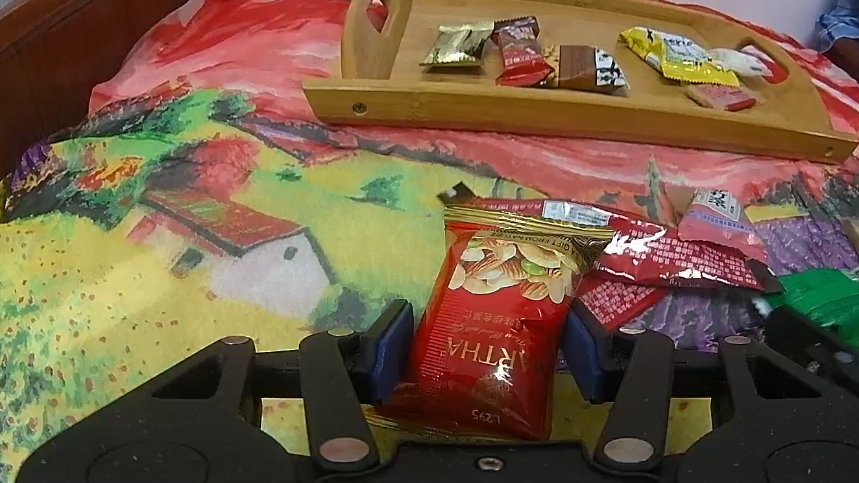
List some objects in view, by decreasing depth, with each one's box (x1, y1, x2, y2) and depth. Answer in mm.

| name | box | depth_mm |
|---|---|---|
| yellow snack packet | [620, 27, 740, 88] | 341 |
| small red snack packet | [685, 84, 757, 112] | 316 |
| gold snack packet | [421, 21, 494, 68] | 314 |
| brown snack packet | [538, 45, 628, 93] | 302 |
| small red snack packet | [491, 16, 553, 87] | 289 |
| small red snack packet | [679, 188, 768, 266] | 197 |
| small red snack packet | [575, 271, 666, 331] | 191 |
| small red snack packet | [472, 199, 780, 292] | 187 |

